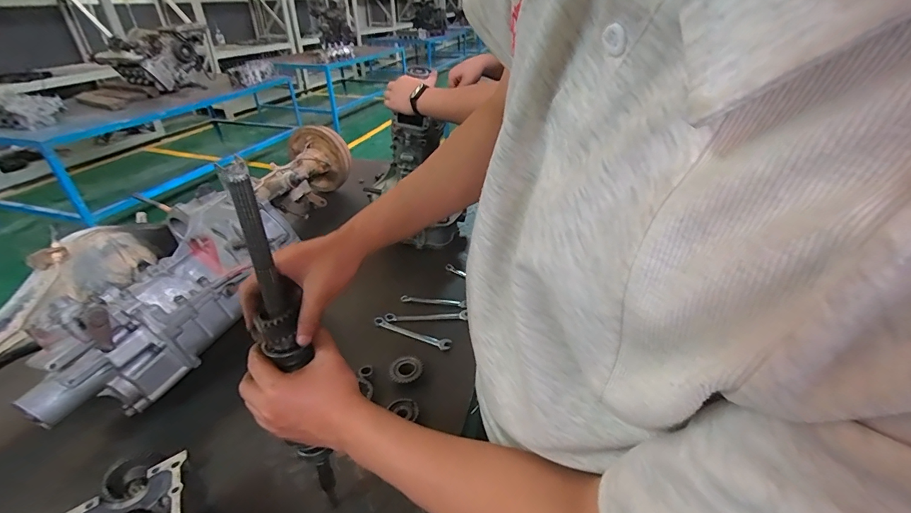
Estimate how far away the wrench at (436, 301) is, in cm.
93.8
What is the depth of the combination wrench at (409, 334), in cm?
84.8
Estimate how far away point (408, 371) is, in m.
0.731
